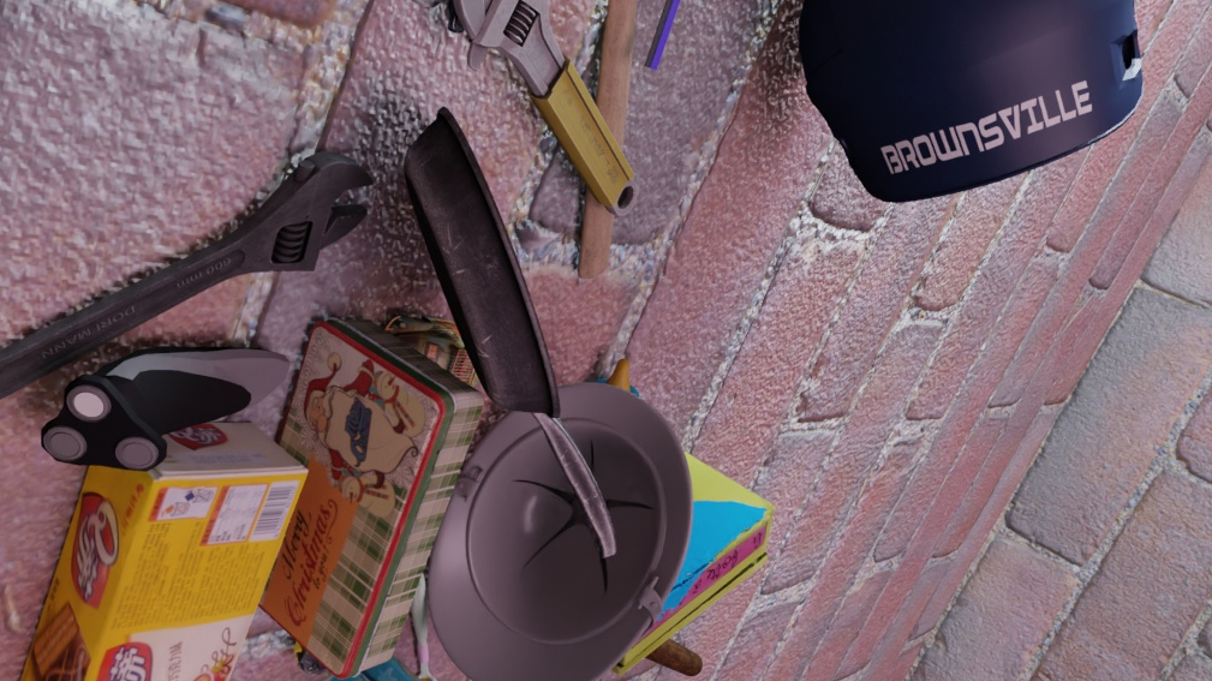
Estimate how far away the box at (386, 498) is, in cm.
68.7
